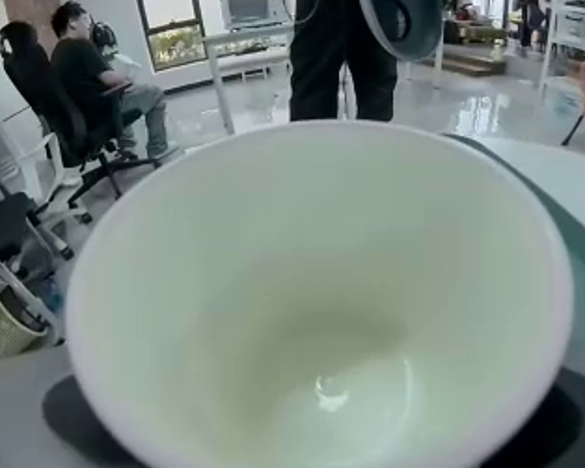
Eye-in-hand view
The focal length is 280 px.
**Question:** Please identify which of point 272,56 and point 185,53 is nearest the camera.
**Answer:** point 272,56

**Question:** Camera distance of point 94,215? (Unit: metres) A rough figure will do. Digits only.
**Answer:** 1.6

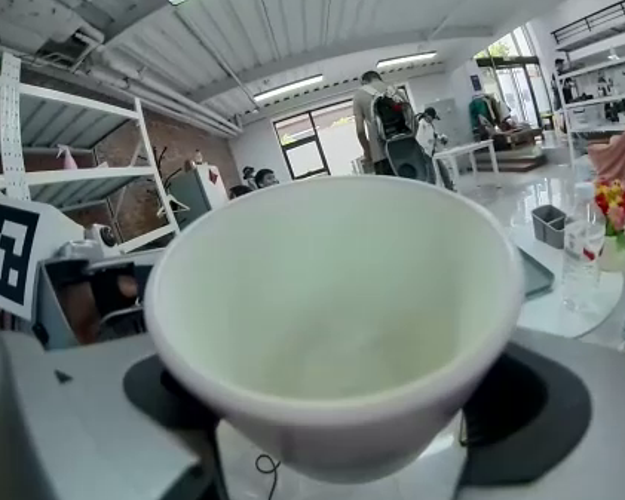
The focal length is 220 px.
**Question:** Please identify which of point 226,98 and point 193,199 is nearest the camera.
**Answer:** point 193,199

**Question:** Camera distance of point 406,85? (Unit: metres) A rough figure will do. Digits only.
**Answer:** 3.8

